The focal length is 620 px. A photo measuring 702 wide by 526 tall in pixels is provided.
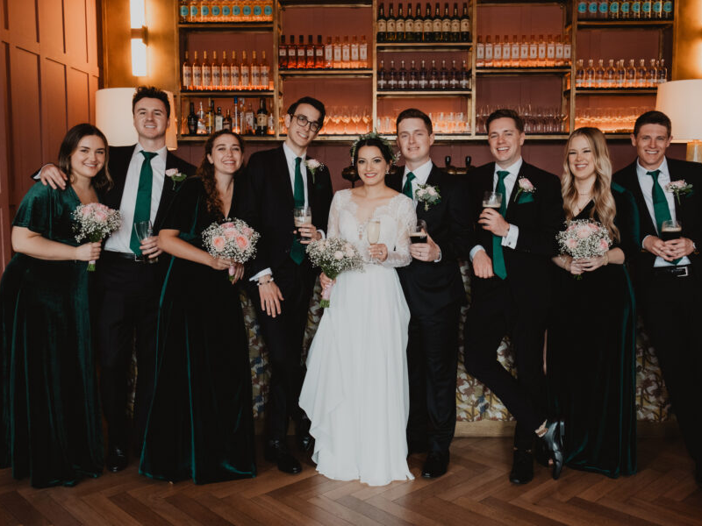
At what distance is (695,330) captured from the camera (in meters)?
2.77

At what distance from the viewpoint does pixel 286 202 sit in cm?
296

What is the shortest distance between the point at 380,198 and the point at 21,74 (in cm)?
283

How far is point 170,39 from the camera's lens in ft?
19.3

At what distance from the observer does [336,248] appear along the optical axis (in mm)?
2708

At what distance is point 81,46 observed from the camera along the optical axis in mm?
5257

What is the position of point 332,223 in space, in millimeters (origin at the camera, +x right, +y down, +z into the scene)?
(-90, -186, 2960)

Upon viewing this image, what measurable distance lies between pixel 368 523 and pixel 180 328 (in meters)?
1.17

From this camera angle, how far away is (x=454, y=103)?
6.08m

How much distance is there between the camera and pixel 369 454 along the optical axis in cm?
283

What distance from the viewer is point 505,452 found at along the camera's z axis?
322 centimetres

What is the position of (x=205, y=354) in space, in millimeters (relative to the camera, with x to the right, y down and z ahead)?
(-662, 418, 2840)

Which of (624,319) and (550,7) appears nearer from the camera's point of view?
(624,319)

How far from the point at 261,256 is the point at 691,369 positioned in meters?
2.03

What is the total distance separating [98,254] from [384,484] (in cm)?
164

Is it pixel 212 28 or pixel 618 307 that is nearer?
pixel 618 307

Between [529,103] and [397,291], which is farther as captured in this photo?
[529,103]

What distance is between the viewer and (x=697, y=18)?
5.72 meters

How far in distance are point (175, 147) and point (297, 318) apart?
10.5 ft

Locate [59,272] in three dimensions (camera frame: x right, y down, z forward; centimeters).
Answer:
(-133, 4, 285)

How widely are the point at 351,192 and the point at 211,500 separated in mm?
1522
